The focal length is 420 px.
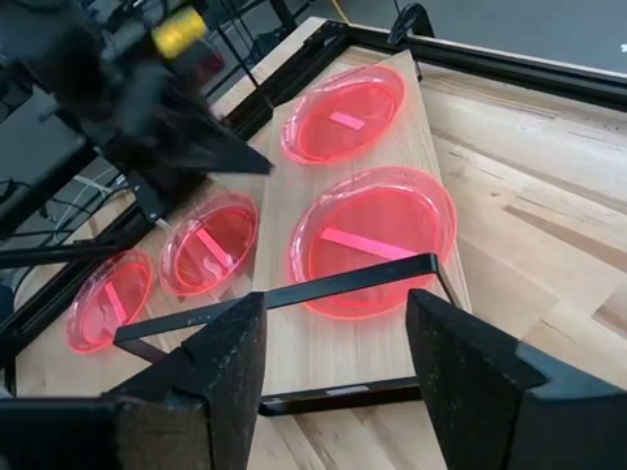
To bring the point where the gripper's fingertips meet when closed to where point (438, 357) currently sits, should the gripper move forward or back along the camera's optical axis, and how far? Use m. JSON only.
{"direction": "back", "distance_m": 0.023}

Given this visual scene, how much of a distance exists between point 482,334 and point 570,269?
31.1 cm

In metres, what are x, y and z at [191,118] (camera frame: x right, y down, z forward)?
(-0.094, -0.090, 0.323)

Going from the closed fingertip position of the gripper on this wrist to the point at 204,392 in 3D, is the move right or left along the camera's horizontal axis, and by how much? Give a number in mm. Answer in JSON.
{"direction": "left", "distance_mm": 22}

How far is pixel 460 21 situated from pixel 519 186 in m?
2.088

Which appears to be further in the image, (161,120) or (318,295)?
(161,120)

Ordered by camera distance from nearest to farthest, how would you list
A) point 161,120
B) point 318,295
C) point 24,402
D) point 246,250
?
1. point 24,402
2. point 318,295
3. point 161,120
4. point 246,250

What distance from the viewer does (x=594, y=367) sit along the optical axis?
0.968 feet

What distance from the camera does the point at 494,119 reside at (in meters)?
0.464

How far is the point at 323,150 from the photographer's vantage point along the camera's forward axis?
0.493 meters

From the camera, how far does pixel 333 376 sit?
329mm

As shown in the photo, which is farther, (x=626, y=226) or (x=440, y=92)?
(x=440, y=92)

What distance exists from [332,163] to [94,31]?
256 millimetres

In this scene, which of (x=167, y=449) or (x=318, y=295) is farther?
(x=318, y=295)

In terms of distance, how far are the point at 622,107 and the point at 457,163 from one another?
149 millimetres

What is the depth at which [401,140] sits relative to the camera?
0.444m

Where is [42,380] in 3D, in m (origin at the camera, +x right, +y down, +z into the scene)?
(-0.377, 0.203, 0.570)

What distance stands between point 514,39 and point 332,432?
6.666ft

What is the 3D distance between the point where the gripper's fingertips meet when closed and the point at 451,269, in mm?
245

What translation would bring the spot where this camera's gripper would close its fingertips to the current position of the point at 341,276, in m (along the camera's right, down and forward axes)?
(0.007, 0.001, 0.098)

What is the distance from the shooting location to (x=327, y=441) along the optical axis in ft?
1.142

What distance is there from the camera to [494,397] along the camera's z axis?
67mm

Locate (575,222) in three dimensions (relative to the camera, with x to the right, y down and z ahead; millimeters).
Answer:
(217, -10, 359)

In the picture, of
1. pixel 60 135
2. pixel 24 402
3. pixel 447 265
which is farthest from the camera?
pixel 60 135

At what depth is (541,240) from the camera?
363 millimetres

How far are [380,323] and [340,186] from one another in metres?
0.159

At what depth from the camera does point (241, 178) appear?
62.3 centimetres
